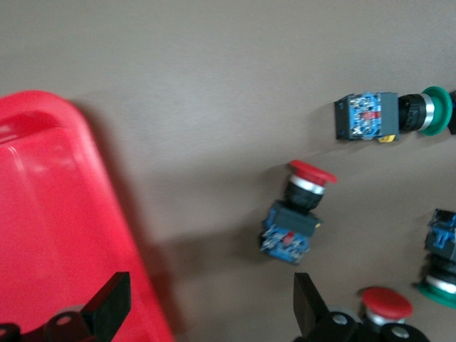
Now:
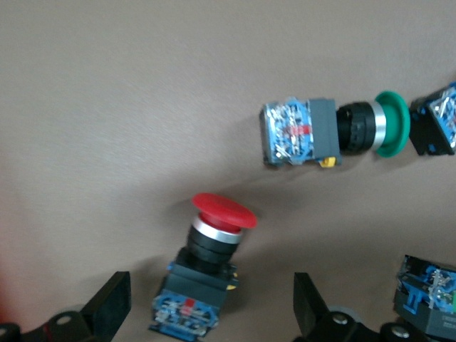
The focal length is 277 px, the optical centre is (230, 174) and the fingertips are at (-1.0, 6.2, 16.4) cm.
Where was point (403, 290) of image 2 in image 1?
[433, 233]
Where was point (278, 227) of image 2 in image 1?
[345, 186]
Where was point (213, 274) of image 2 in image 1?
[307, 216]
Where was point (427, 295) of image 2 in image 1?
[453, 234]
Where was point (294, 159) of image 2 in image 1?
[365, 136]
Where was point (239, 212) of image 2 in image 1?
[325, 172]
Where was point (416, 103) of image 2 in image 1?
[453, 95]
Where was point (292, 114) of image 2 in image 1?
[367, 103]
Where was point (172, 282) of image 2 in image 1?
[279, 220]
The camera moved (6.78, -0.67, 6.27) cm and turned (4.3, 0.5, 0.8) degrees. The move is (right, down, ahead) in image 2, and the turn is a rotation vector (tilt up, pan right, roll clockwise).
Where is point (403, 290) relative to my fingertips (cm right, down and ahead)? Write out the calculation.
Match in image 1: (433, 233)
Lens distortion: small
Without the rotation = (433, 233) rotated by (-4.3, -0.5, -0.8) degrees = (434, 252)
Shift in y = 252 − 290 = -38 px
Pixels from centre = 252 − 174 = 78 px
Depth = (focal length × move down − pixels from centre × move ahead) / shift = (277 × (-0.67) − 78 × 6.27) / (-38) = (-185.59 − 489.06) / (-38) = -674.65 / (-38) = 17.8 cm
Right of the camera ≈ 11.3 cm
Down from the camera ≈ 7.6 cm
From the fingertips = (right, down, depth) − fingertips = (11.3, 7.6, 17.8) − (-1.0, 6.2, 16.4) = (12.3, 1.4, 1.4) cm
Would closing now pinch that exact spot? no
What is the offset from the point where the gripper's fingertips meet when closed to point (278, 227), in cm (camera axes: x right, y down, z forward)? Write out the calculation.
Match in image 1: (345, 186)
Lens distortion: small
Without the rotation = (345, 186) rotated by (-4.3, -0.5, -0.8) degrees = (343, 205)
Shift in x = 343 − 278 = 65 px
Pixels from centre = 343 − 230 = 113 px
Depth = (focal length × move right − pixels from centre × move ahead) / shift = (277 × 6.78 − 113 × 6.27) / 65 = (1878.06 − 708.51) / 65 = 1169.55 / 65 = 18.0 cm
Right of the camera = (x − centre x) × depth / focal length = (278 − 230) × 18.0 / 277 = 3.1 cm
Down from the camera = (y − centre y) × depth / focal length = (227 − 174) × 18.0 / 277 = 3.4 cm
From the fingertips = (right, down, depth) − fingertips = (3.1, 3.4, 18.0) − (-1.0, 6.2, 16.4) = (4.1, -2.8, 1.6) cm
Would closing now pinch that exact spot? no
